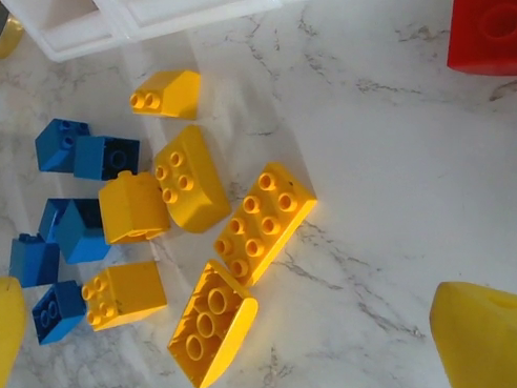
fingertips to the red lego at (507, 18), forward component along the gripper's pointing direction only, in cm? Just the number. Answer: 8.0
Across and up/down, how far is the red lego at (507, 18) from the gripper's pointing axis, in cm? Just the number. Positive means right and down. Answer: [9.7, -5.1]
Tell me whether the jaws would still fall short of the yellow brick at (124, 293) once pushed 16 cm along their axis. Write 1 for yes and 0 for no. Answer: 0
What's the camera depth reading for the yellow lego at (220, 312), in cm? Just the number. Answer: 21.6
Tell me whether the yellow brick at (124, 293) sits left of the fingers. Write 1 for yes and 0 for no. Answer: 1
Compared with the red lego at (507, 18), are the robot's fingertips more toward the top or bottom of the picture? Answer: bottom
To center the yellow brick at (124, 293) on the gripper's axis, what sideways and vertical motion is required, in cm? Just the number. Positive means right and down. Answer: [-6.5, 12.3]
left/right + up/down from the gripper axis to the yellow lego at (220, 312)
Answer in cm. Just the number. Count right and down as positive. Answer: [-0.5, 10.0]
